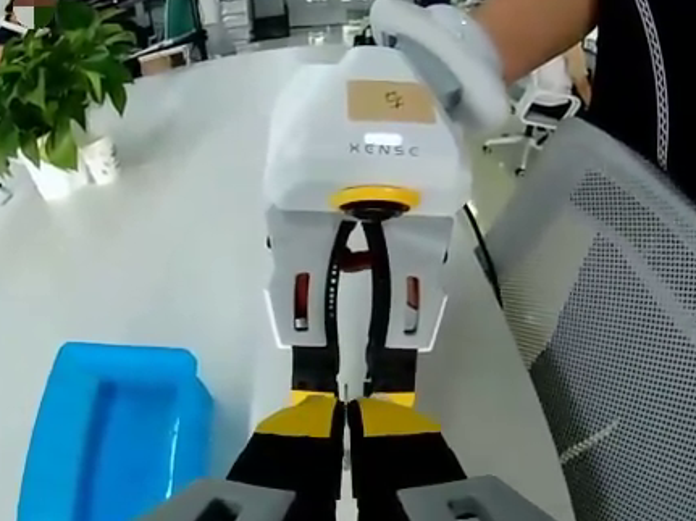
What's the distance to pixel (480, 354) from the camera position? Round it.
About 24 cm from the camera.
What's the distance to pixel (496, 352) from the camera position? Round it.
About 24 cm from the camera.
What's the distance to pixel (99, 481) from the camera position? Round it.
About 15 cm from the camera.
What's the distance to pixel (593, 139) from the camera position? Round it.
About 21 cm from the camera.
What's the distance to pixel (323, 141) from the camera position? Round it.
About 9 cm from the camera.
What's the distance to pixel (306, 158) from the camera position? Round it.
About 9 cm from the camera.
